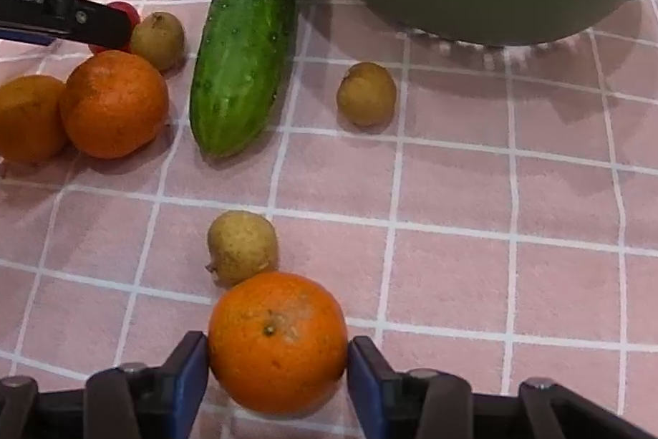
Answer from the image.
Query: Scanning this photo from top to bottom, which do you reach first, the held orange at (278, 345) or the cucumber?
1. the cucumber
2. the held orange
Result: 1. the cucumber
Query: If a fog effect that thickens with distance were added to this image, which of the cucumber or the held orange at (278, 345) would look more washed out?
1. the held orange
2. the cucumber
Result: 2. the cucumber
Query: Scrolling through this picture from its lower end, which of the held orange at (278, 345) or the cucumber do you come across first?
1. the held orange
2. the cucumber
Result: 1. the held orange
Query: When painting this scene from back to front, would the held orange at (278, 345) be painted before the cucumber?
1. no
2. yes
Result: 1. no
